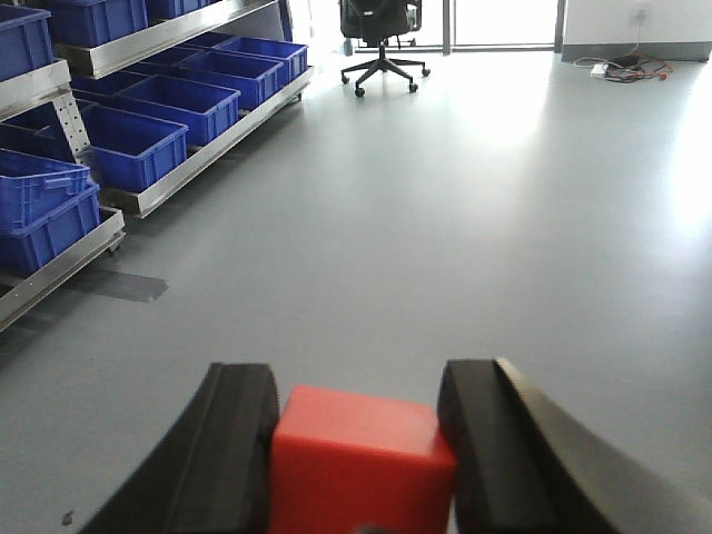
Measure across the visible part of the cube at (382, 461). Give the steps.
Physical size ≈ 3.2 cm
Opposite edges: (270, 458), (455, 464)
Apparent size = √((455 - 270)² + (464 - 458)²) = 185 px
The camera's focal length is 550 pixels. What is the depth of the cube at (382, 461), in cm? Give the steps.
Distance = focal length × physical size / apparent size = 550 × 3.2 / 185 = 9.5 cm
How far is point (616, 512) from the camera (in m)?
0.068
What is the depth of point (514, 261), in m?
1.902
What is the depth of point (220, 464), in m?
0.084
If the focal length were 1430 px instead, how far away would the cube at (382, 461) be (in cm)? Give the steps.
Distance = focal length × physical size / apparent size = 1430 × 3.2 / 185 = 24.7 cm
